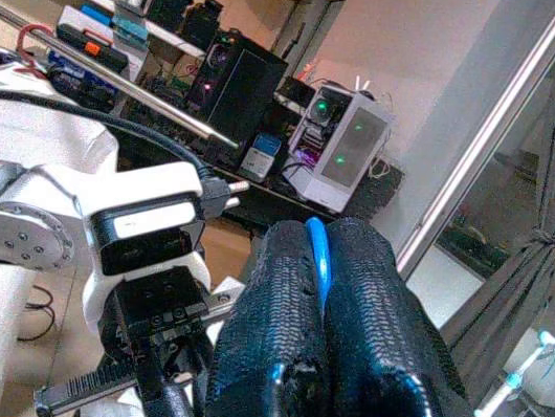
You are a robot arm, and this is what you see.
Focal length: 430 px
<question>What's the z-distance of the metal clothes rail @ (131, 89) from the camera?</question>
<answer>Looks like 734 millimeters.</answer>
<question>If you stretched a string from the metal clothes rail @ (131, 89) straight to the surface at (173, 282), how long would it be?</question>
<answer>roughly 613 millimeters</answer>
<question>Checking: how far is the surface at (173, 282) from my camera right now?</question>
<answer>It's 212 millimeters away.</answer>
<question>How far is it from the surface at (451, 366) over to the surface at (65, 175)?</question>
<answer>282 millimeters</answer>
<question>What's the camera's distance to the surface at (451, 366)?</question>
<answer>I'd say 62 millimeters.</answer>
